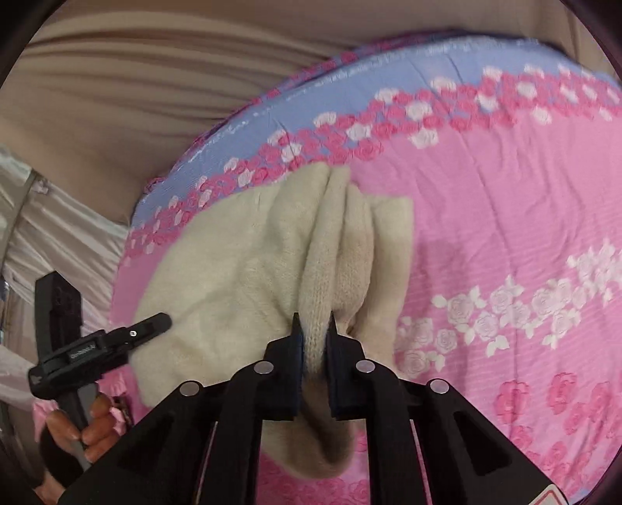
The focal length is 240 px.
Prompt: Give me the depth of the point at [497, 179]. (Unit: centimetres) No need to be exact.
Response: Close to 18 cm.

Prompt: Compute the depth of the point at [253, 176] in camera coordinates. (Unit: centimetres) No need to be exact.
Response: It's 35 cm away.

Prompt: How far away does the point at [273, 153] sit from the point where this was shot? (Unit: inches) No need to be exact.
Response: The point at [273, 153] sits about 14 in away.

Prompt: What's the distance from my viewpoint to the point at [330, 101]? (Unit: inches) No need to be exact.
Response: Around 13 in.

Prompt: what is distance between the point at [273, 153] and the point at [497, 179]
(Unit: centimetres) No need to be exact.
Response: Somewhere around 32 cm.

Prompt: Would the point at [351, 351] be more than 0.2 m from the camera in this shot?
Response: No.

